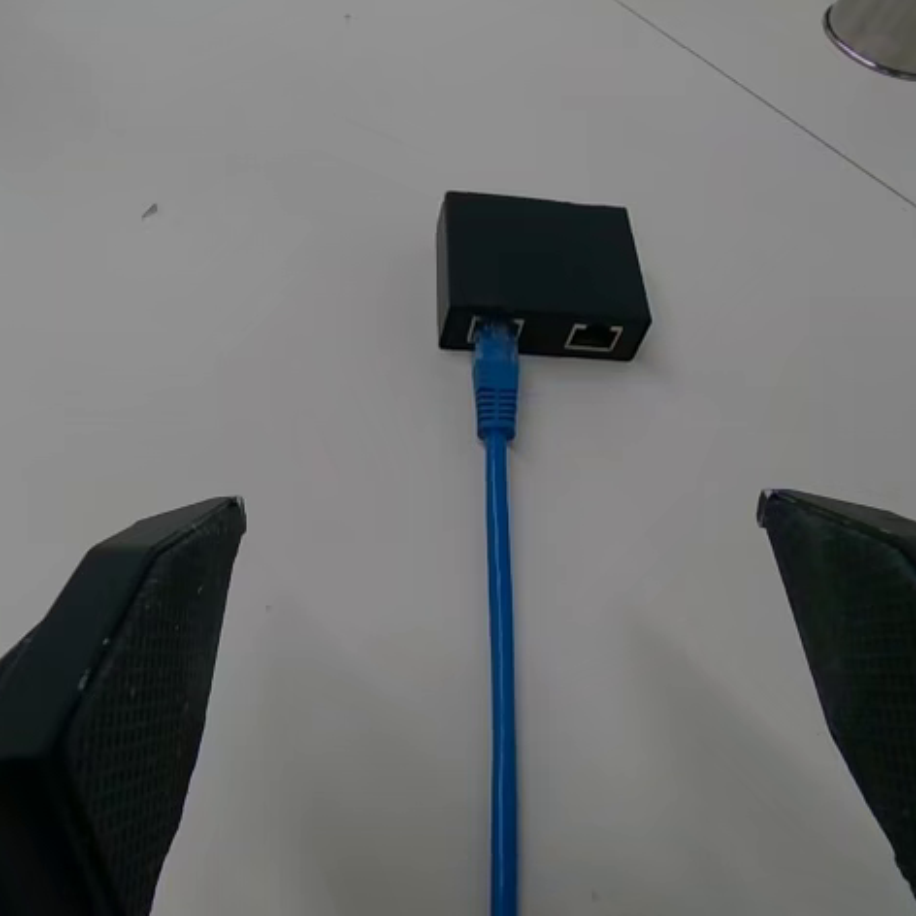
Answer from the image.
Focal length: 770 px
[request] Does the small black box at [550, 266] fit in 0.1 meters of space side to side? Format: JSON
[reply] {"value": true}
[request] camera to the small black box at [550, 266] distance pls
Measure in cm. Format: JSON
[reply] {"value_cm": 20.8}
